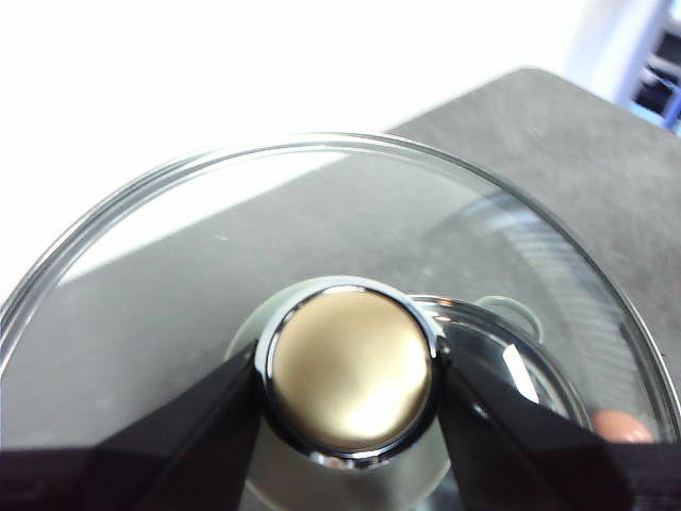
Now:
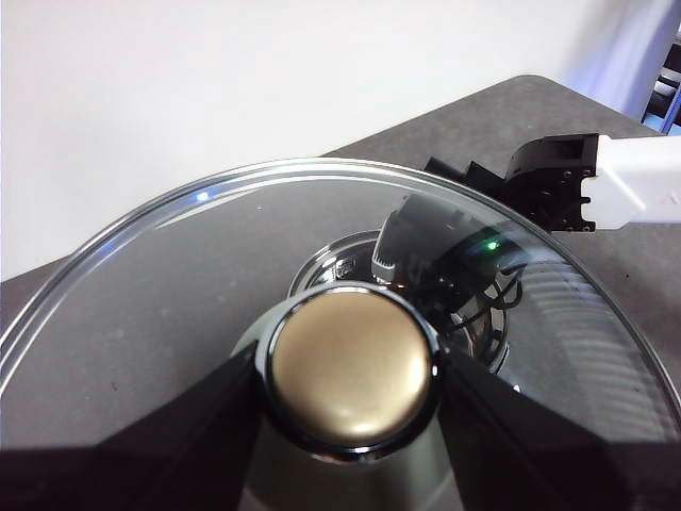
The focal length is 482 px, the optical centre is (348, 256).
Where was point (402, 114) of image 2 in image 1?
[392, 118]
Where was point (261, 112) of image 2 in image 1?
[224, 124]
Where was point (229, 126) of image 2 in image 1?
[184, 143]
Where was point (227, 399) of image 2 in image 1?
on the gripper
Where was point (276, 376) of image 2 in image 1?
moved
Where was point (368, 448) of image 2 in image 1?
moved
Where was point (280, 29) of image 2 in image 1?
[246, 19]
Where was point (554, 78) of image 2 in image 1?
[553, 71]
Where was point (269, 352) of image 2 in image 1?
moved
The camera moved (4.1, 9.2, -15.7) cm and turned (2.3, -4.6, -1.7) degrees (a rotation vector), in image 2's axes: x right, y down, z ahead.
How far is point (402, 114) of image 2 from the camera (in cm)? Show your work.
In image 1: (392, 118)
Lens distortion: small
Corrected for the turn = (392, 118) rotated by (-2.3, 4.6, 1.7) degrees = (435, 139)
Shift in x = 435 - 402 = 33 px
Pixels from centre = 435 - 348 = 87 px
Depth = (focal length * move right - pixels from centre * move ahead) / shift = (482 * 4.1 - 87 * (-15.7)) / 33 = (1976.2 - (-1365.9)) / 33 = 3342.1 / 33 = 101.3 cm
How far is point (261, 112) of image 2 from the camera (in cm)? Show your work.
In image 1: (224, 124)
Lens distortion: small
Corrected for the turn = (224, 124) rotated by (-2.3, 4.6, 1.7) degrees = (269, 144)
Shift in y = 144 - 112 = 32 px
Pixels from centre = 144 - 256 = -112 px
Depth = (focal length * move down - pixels from centre * move ahead) / shift = (482 * 9.2 - (-112) * (-15.7)) / 32 = (4434.4 - 1758.4) / 32 = 2676 / 32 = 83.6 cm
